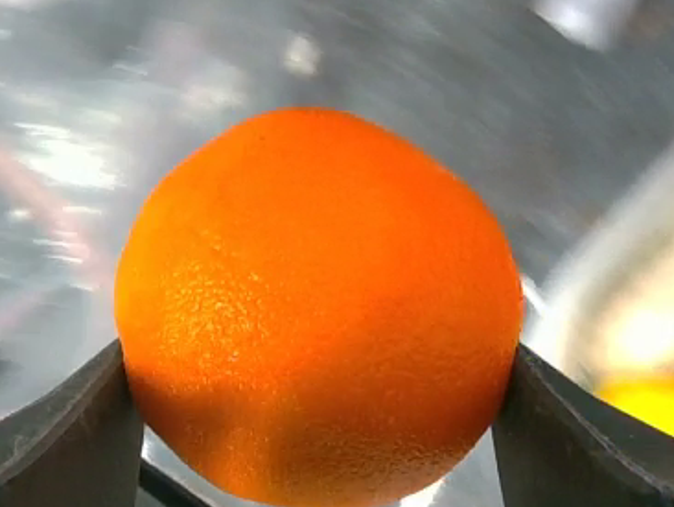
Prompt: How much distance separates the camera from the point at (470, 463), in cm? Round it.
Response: 41cm

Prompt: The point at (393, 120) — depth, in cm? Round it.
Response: 39cm

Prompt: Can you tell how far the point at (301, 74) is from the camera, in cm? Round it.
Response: 40cm

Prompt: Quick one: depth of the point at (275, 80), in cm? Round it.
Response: 41cm

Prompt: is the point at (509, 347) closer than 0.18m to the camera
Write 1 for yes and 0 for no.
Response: 1

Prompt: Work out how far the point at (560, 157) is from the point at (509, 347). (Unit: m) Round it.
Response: 0.26m

